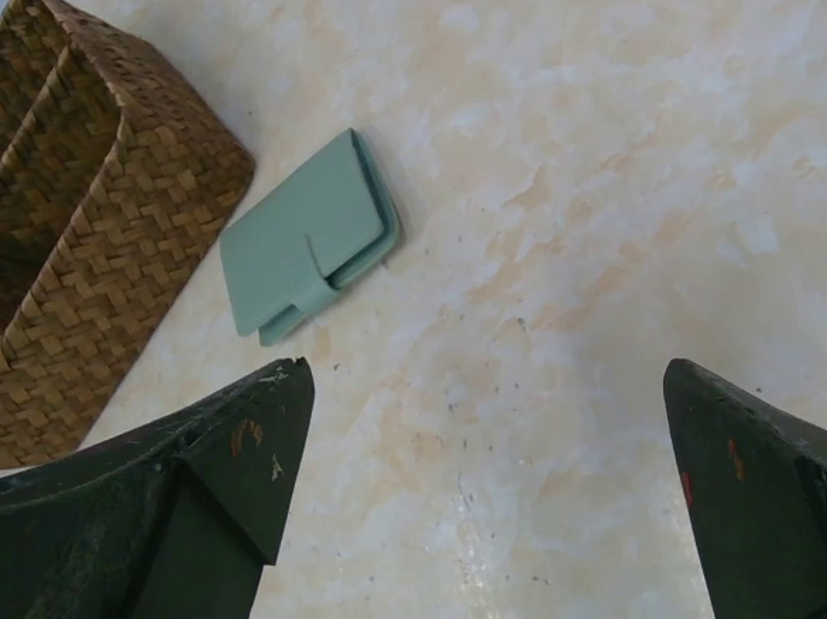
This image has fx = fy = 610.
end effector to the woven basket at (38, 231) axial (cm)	20.7
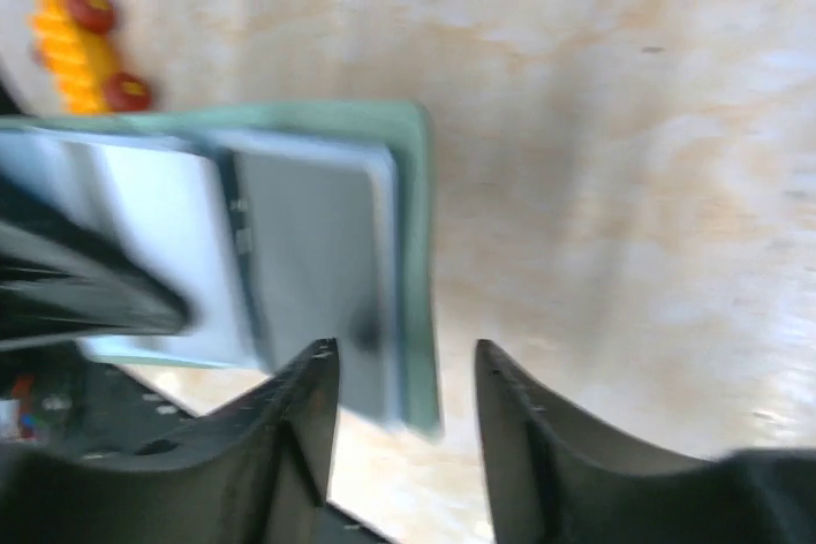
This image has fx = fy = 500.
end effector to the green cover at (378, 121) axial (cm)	3.6
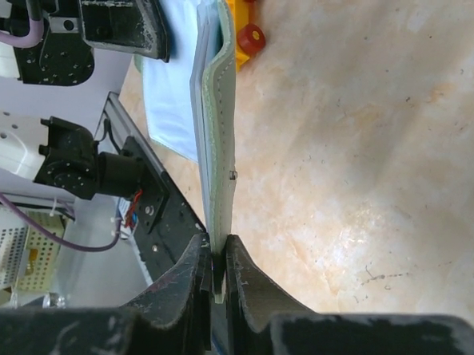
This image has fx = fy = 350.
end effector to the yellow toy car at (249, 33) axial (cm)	25.5
